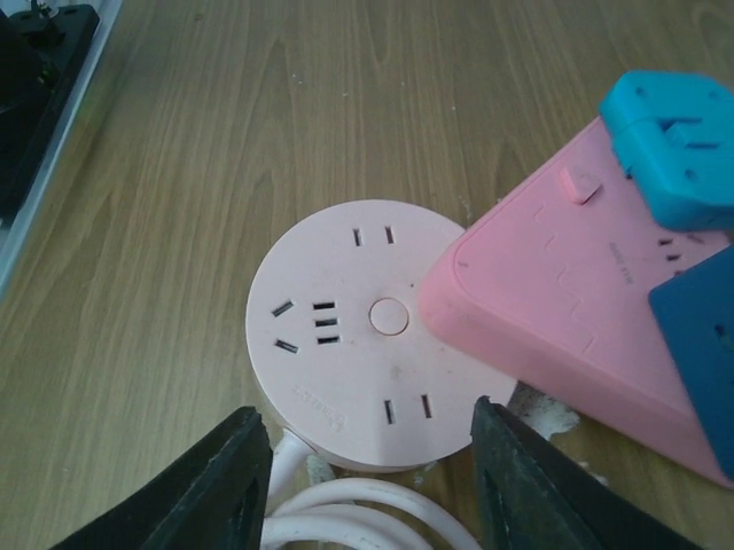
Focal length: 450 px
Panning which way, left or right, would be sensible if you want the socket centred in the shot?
right

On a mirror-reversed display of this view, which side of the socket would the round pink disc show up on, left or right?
right

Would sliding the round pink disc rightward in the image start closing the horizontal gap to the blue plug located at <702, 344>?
yes

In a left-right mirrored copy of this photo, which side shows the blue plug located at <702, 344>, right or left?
left

